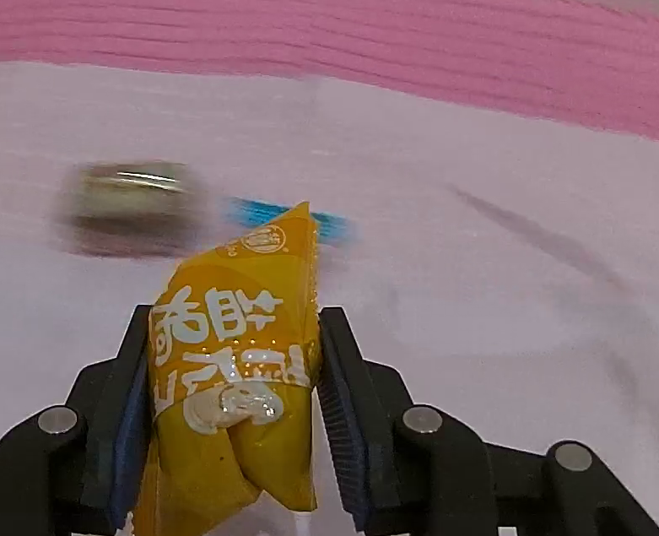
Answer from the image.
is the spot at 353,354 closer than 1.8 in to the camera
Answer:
no
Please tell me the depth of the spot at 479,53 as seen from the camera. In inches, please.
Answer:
12.5
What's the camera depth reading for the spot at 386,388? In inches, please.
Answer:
3.7
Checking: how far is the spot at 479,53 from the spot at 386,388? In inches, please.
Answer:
11.5
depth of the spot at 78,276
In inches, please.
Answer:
7.9
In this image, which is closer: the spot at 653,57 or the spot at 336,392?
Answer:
spot at 336,392
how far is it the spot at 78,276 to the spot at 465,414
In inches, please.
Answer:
6.4
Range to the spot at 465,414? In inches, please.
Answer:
7.2
